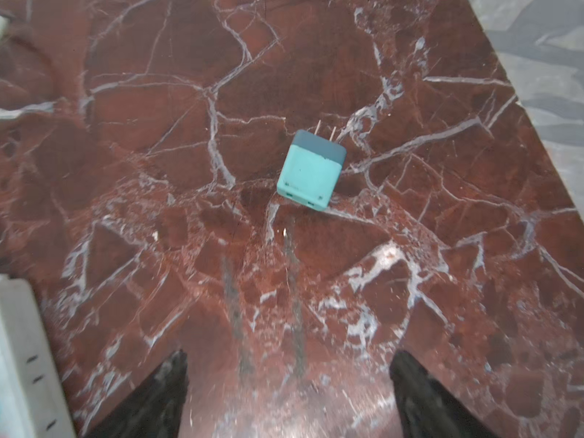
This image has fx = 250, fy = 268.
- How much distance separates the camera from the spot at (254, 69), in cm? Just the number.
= 21.7
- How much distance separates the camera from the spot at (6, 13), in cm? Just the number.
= 20.6
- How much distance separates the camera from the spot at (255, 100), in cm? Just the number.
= 21.4
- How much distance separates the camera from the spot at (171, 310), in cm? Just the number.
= 18.8
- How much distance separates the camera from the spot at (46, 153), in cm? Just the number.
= 19.5
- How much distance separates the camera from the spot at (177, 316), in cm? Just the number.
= 18.8
